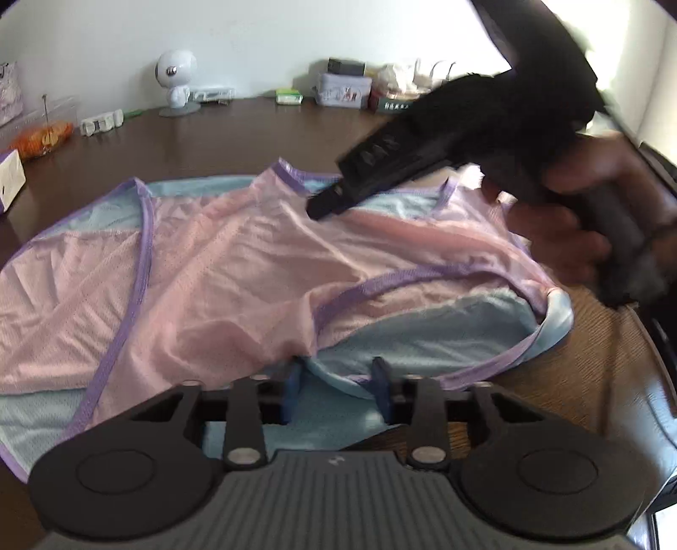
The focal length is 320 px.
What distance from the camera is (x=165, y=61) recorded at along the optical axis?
1.304 feet

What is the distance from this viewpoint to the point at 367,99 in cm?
55.4

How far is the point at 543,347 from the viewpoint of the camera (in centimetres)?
19.4

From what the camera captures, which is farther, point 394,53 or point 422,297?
point 394,53

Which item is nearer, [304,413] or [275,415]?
[275,415]

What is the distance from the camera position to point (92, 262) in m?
0.205

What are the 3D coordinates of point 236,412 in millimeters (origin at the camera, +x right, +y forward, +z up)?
(-26, 75, -33)

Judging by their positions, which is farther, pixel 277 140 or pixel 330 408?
pixel 277 140

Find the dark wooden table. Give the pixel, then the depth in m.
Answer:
(237,136), 0.401 m

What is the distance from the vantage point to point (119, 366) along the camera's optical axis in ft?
0.504

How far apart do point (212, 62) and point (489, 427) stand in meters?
0.722

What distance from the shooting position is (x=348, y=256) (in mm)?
238

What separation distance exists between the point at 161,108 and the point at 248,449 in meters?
0.705

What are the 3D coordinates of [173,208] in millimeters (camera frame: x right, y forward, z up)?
(-150, 257, 70)

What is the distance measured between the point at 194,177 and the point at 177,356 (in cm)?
22.5

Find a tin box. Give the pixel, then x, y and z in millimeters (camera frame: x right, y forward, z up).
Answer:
(343, 91), at (12, 534, 379)

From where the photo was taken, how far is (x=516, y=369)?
18.6cm

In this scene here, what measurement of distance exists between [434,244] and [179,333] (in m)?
0.209

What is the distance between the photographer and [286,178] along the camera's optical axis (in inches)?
11.42
